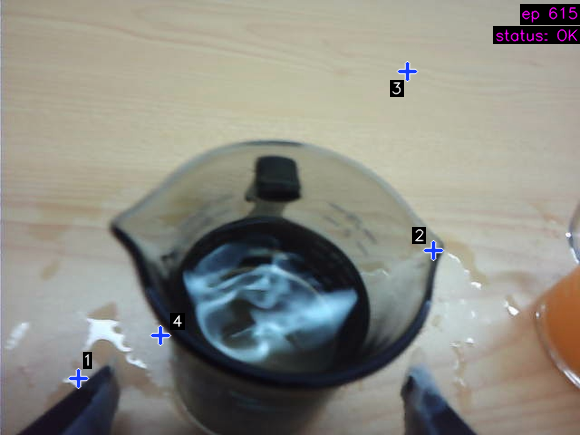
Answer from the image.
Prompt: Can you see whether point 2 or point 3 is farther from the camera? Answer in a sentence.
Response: In terms of distance to the camera, between point 2 and point 3 the larger belongs to point 3.

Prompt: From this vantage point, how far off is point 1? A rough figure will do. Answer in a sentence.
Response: The distance from the camera to point 1 comes out to 11 cm.

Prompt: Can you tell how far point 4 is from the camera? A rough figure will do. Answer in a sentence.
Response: Relative to the camera, point 4 sits at a depth of 13 cm.

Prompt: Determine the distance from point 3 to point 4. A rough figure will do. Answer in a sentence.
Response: Between point 3 and point 4, the distance is 22 cm.

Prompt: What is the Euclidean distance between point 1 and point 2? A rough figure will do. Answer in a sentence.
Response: Point 1 and point 2 are 13 cm apart.

